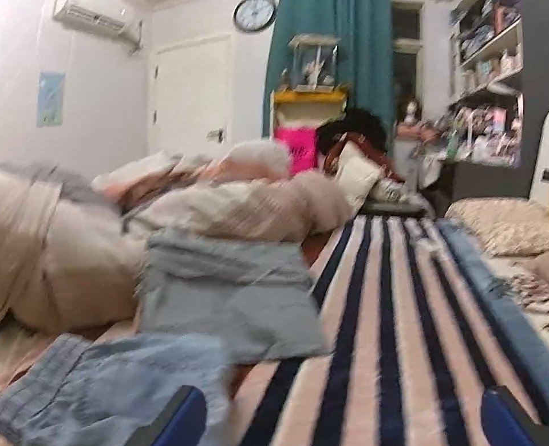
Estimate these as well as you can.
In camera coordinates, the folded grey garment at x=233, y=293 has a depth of 539 mm.
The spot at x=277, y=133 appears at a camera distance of 3023 mm.
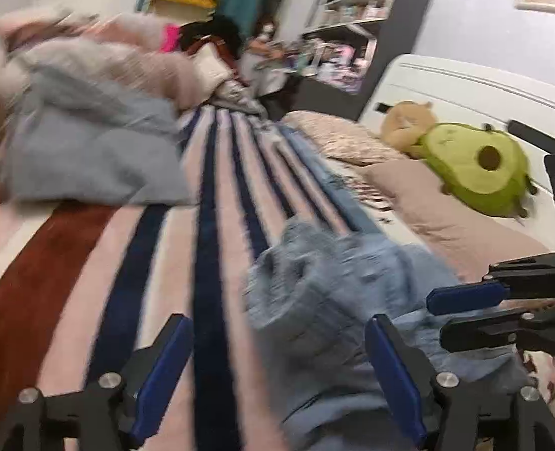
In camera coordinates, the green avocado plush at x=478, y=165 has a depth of 743 mm.
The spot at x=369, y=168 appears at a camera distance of 930 mm.
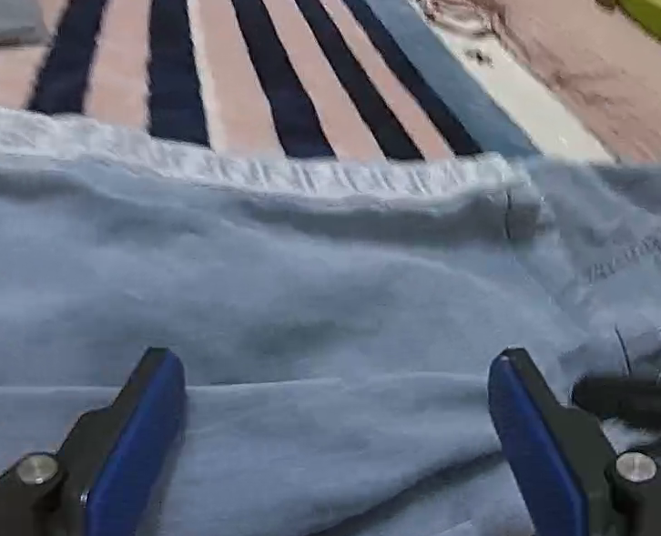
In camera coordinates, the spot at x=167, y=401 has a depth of 110 mm.
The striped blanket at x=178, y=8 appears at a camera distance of 408 mm.
